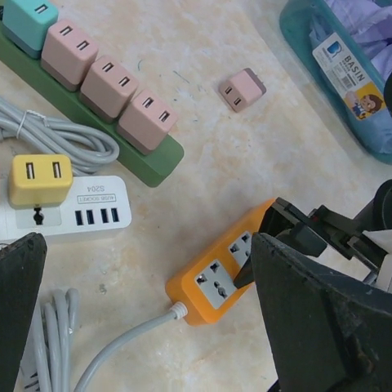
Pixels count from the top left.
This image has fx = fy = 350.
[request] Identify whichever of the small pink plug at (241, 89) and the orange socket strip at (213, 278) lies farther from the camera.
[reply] The small pink plug lies farther out.
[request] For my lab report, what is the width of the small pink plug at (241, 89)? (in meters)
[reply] Around 0.050 m, I'd say.
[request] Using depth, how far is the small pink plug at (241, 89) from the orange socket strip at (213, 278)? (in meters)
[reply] approx 0.245 m
